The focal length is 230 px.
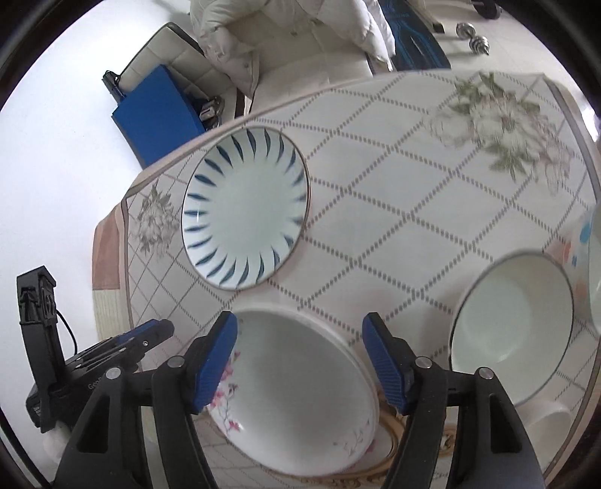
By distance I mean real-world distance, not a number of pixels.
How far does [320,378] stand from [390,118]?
10.24 inches

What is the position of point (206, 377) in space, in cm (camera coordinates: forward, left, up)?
(7.2, 3.4, -4.5)

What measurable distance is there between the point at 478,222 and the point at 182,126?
87.7cm

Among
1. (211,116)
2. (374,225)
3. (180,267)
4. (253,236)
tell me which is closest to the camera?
(374,225)

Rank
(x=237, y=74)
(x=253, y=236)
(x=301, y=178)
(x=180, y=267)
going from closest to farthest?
(x=301, y=178) → (x=253, y=236) → (x=180, y=267) → (x=237, y=74)

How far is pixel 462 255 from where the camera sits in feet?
0.54

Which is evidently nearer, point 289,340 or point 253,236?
point 289,340

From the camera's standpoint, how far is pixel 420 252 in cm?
18.1

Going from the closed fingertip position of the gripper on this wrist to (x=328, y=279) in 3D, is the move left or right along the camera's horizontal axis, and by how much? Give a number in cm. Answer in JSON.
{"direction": "right", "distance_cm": 2.8}

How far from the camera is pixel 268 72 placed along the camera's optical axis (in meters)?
0.62

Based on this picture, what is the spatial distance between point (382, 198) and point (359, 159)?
0.149 ft

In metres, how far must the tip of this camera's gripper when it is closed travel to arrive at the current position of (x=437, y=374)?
0.08

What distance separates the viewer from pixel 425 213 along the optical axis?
0.18 m

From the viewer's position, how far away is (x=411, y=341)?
18.0 cm

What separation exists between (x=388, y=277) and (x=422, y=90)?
0.665 ft

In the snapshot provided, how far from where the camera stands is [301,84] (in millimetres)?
578

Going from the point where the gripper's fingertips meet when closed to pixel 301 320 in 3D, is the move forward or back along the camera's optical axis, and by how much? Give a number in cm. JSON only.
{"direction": "forward", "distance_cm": 5.1}

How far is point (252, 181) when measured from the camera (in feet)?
0.85

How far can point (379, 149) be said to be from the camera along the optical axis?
0.20 metres

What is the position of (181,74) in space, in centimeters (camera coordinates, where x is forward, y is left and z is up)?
(59.6, 44.6, 69.2)

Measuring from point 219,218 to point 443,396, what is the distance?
0.937 ft

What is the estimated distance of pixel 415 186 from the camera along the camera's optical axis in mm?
184

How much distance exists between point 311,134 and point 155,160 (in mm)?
797

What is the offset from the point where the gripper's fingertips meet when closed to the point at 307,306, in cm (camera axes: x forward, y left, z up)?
(9.6, -0.8, -1.3)

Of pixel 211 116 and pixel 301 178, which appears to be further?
pixel 211 116

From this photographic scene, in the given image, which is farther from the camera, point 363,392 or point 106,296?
point 106,296

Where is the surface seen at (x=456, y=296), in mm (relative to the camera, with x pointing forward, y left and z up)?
(165, -136, -35)
